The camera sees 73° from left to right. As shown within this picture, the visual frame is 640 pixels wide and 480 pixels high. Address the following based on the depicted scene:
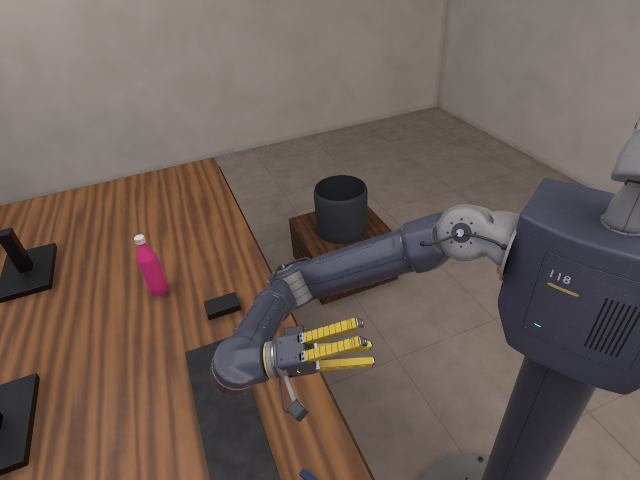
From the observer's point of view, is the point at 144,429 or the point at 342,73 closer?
the point at 144,429

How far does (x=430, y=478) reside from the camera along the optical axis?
1.676 m

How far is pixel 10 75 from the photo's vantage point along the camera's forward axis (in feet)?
10.490

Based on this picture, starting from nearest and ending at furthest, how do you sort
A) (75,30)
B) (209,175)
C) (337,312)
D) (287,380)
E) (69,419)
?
(287,380) → (69,419) → (209,175) → (337,312) → (75,30)

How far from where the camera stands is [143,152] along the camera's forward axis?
3.864 meters

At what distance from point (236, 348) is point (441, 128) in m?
4.038

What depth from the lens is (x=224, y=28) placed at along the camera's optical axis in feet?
11.710

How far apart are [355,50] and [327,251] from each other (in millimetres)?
2512

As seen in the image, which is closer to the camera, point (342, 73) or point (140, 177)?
point (140, 177)

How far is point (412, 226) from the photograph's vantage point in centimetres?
90.7

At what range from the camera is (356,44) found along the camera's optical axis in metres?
4.068

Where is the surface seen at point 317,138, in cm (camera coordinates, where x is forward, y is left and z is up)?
(432.7, 2.5, 100.7)

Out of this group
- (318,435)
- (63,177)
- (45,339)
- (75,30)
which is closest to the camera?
(318,435)

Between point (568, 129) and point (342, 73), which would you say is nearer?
point (568, 129)

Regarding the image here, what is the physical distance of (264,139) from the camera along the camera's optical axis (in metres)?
4.236

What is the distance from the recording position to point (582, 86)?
3.127 meters

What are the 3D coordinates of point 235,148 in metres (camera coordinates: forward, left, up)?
(4.173, 0.809, 0.876)

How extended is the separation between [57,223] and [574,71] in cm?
344.4

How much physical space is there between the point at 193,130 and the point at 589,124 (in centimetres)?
318.9

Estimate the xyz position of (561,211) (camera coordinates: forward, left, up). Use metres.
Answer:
(0.753, -0.417, 0.049)

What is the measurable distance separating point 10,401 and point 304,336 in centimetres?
100.2

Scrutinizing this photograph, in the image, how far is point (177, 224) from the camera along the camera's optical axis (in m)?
1.895

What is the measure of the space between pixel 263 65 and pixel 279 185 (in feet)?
3.675
